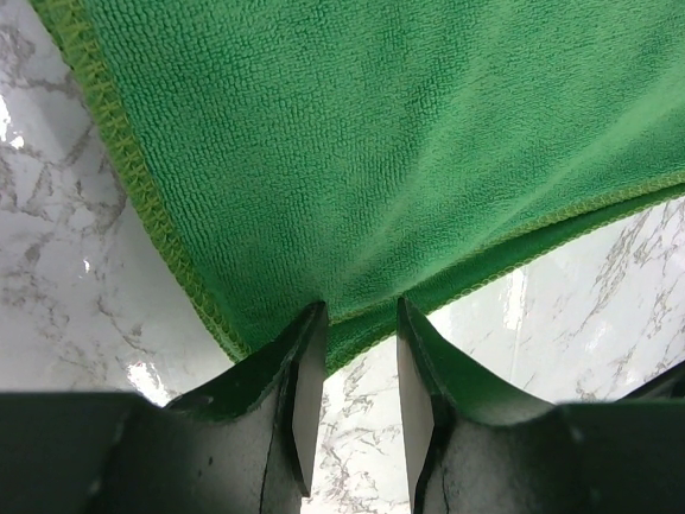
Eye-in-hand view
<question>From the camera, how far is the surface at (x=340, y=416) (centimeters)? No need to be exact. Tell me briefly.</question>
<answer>Looks like 19 cm.</answer>
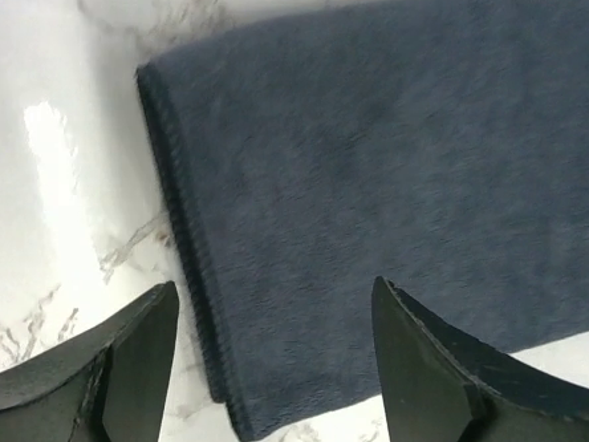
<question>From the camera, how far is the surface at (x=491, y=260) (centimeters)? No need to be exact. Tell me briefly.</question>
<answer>Looks like 25 cm.</answer>
